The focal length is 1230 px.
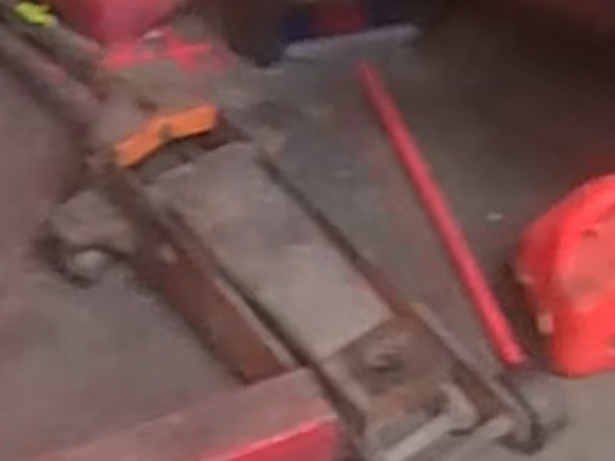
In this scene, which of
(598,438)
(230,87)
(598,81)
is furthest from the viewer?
(230,87)

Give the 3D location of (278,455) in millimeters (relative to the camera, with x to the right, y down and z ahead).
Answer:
(-27, 211, 1178)

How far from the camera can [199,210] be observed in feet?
4.903

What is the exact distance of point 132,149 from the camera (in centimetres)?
157.3

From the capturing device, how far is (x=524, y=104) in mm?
1767

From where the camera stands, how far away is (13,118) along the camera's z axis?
1.789m

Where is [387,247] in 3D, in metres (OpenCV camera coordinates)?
(0.108, 0.022, 1.668)

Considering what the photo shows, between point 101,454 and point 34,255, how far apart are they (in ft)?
1.620

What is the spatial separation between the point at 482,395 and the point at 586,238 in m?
0.216

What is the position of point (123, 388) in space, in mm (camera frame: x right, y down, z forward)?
(-211, 181, 1431)

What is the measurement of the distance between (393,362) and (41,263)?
50.9 centimetres

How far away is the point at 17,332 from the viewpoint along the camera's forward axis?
59.88 inches

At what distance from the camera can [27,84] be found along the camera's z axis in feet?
6.034

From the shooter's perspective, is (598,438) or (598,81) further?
(598,81)

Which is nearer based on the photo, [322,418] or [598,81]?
[322,418]

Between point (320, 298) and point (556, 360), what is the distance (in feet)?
0.938

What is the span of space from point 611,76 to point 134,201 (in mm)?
656

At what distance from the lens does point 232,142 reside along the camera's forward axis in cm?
158.2

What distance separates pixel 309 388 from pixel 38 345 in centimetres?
42.2

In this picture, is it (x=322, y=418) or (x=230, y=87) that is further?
(x=230, y=87)

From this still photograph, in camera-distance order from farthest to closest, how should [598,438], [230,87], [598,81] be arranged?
[230,87] > [598,81] > [598,438]

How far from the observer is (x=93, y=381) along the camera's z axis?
144.9cm

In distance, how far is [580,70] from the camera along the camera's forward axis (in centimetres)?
166.8
